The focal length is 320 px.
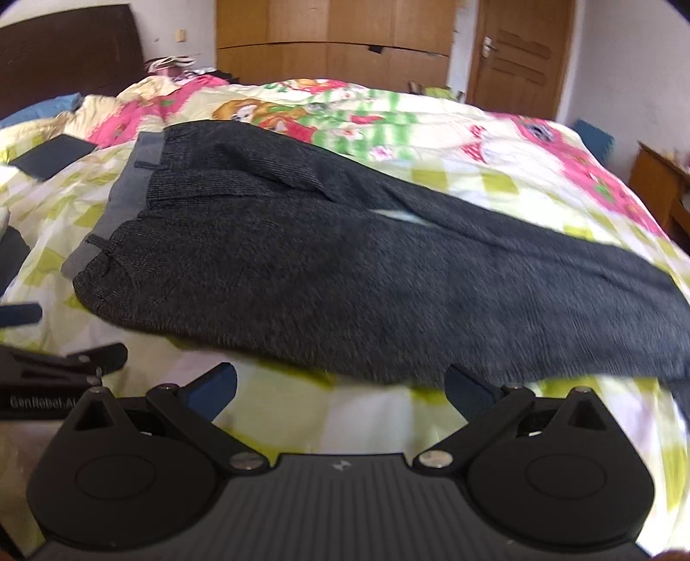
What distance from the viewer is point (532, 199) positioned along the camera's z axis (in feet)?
1.424

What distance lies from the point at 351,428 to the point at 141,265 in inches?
8.95

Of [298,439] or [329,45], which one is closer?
[298,439]

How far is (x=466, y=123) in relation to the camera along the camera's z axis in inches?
28.58

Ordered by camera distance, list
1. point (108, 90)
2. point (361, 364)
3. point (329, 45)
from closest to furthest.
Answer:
point (361, 364) → point (108, 90) → point (329, 45)

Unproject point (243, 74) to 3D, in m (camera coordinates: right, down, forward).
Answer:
(-0.725, -1.606, 1.901)

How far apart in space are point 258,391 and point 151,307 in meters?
0.110

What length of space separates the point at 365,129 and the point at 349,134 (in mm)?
50

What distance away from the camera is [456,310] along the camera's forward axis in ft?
0.799

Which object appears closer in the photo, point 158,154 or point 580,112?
point 158,154

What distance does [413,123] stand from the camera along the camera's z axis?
2.249 ft

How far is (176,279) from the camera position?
0.772 ft

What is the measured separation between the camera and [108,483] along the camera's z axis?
39mm

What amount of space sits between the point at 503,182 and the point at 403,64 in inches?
73.19

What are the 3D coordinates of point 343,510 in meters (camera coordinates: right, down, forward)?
(0.000, 0.035, 0.043)

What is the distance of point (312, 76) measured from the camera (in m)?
1.884

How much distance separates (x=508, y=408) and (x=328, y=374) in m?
0.140

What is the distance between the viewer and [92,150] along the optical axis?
23.56 inches

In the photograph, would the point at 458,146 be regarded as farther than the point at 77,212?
Yes

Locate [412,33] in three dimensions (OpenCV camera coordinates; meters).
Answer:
(0.473, -1.695, 1.569)

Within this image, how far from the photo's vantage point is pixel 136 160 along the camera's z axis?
1.095ft

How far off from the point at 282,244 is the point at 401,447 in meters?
0.184

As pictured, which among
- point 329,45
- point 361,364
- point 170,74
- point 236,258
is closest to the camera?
point 361,364
